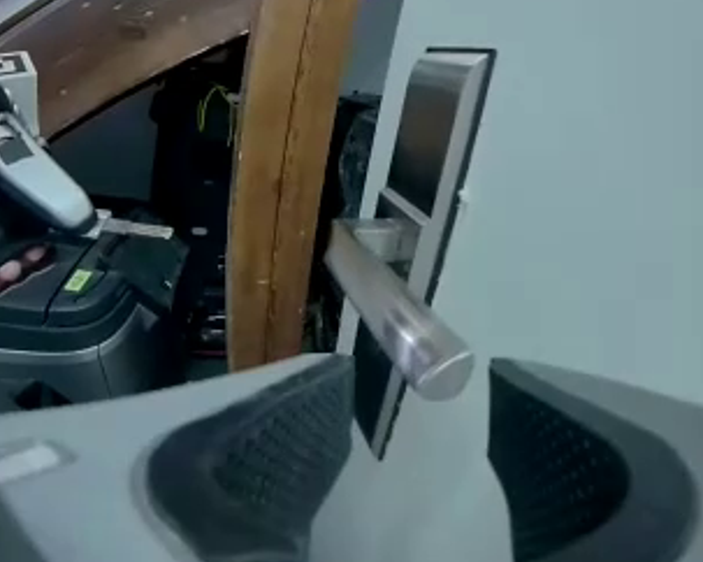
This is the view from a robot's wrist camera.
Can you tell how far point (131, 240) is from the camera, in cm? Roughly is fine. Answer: 75 cm
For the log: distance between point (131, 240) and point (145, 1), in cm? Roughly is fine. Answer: 50 cm
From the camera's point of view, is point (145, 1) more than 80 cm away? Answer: Nope
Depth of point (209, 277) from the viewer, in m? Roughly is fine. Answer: 1.29 m
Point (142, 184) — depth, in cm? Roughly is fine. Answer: 137 cm
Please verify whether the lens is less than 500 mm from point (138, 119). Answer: Nope
